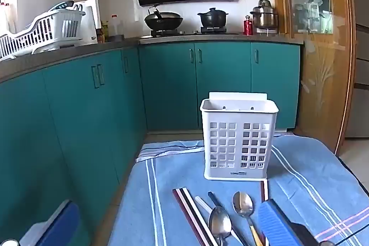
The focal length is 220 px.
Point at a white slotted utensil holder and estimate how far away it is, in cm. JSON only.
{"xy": [236, 142], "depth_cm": 40.5}
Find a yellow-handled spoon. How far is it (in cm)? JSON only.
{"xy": [250, 226], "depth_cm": 32.5}
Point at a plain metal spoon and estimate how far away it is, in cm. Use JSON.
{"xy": [220, 227], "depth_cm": 32.4}
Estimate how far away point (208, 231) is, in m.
0.327
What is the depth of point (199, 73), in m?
1.570
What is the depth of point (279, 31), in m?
1.708
